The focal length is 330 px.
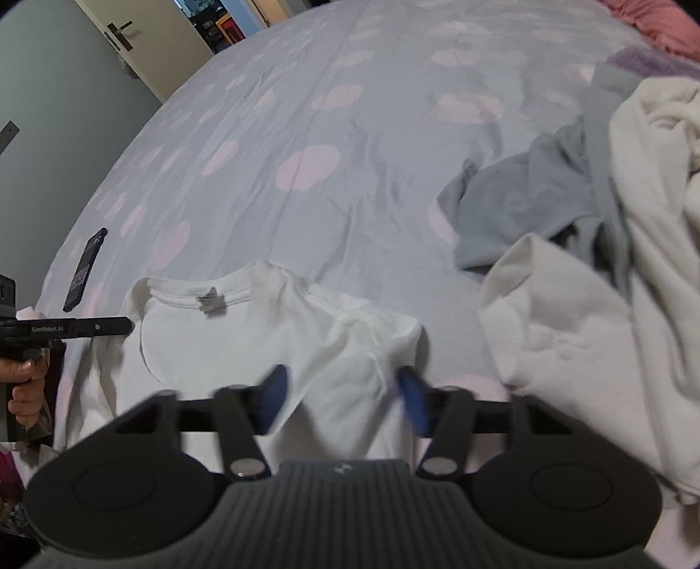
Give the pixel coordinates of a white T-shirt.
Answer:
(245, 332)

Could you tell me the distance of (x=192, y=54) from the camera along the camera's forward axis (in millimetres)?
1614

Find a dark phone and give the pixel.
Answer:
(85, 269)

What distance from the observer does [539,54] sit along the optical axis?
1.182 ft

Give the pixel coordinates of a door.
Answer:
[145, 39]

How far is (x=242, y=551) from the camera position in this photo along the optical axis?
0.037 metres

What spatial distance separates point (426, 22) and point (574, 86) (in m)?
0.503

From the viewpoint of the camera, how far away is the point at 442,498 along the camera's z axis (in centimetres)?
4.9

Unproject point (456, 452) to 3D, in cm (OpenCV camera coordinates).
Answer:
(2.3, 3.4, 6.3)

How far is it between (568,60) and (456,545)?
62.0cm

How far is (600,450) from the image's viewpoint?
53mm

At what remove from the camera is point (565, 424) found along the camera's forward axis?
68 millimetres

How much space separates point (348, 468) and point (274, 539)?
0.022m

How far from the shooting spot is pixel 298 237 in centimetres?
32.1

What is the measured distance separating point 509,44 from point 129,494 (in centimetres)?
69.8

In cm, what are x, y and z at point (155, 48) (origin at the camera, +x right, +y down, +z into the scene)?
(-122.9, -157.1, 132.9)

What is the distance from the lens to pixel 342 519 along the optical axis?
0.046 meters
